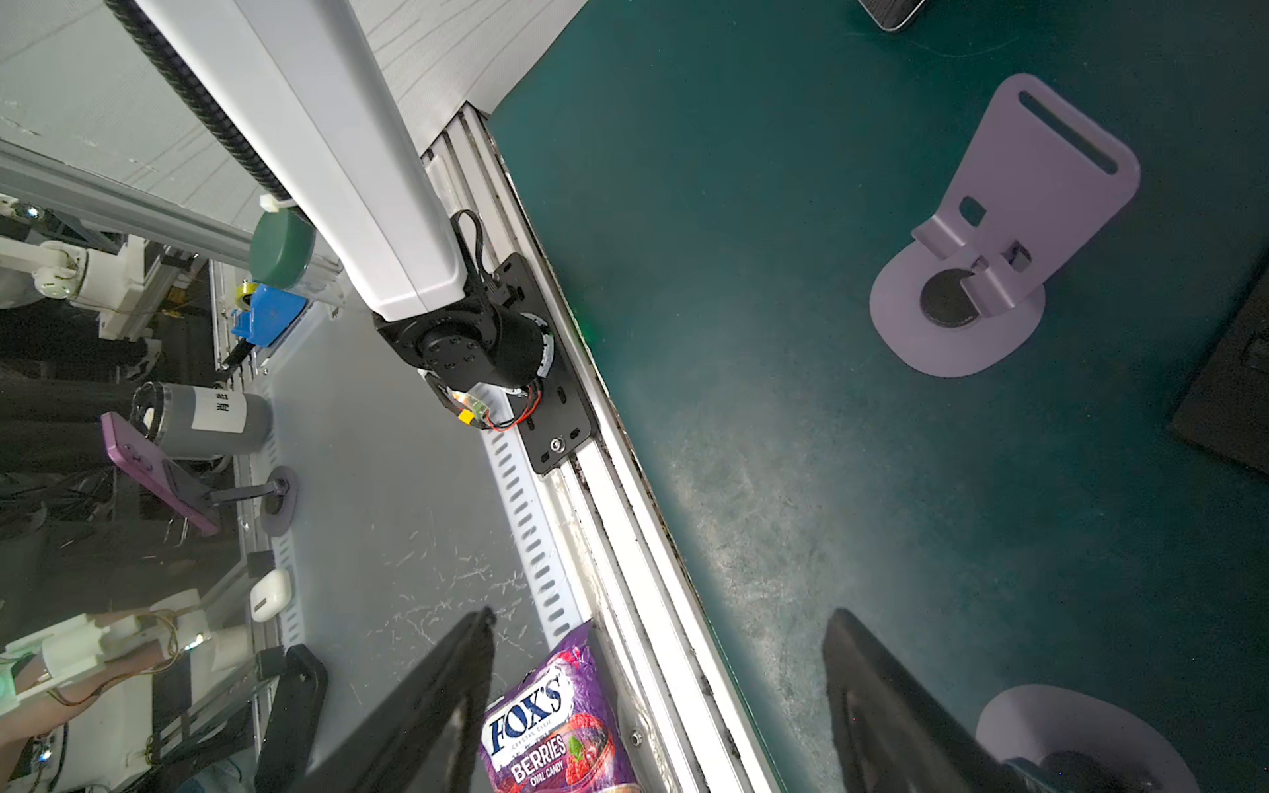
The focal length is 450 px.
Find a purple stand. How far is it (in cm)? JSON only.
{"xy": [1046, 177], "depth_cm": 16.6}
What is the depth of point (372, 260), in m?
0.22
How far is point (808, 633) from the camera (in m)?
0.27
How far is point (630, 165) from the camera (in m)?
0.40
